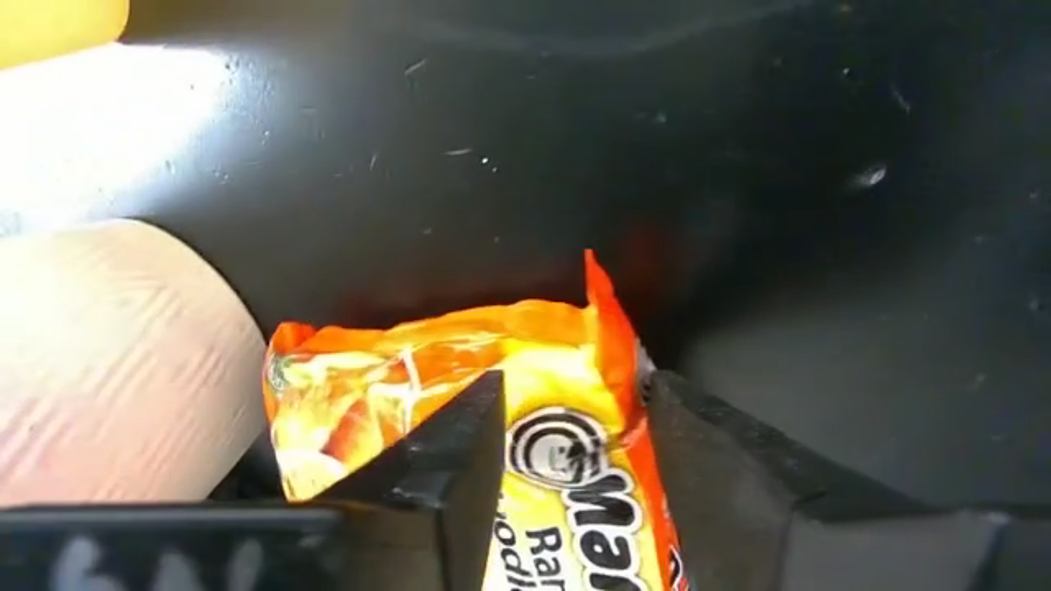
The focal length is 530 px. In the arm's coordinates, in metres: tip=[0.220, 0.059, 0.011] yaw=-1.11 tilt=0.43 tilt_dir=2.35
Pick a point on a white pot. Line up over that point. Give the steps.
White pot: at (115, 370)
Where the gripper would land: (579, 393)
Gap right in the image ≈ -0.129 m
Gap up in the image ≈ -0.017 m, after correcting for the viewing angle (in raw pixels, the point is above the landing spot)
Image right, in the arm's axes = (cos(yaw), sin(yaw)) = (cos(-1.11), sin(-1.11)) = (0.445, -0.896)
Image up, in the arm's axes = (-sin(yaw), cos(yaw)) = (0.896, 0.445)
Move = gap right × image right + gap up × image up = -0.129 × (0.445, -0.896) + (-0.017) × (0.896, 0.445) = (-0.073, 0.108) m
Goal = tip + move = (0.220, 0.059) + (-0.073, 0.108) = (0.147, 0.167) m
Length of the move = √((-0.073)² + 0.108²) = 0.130 m
Already lined up (within 0.02 m)? 0.130 ≥ 0.02, so no
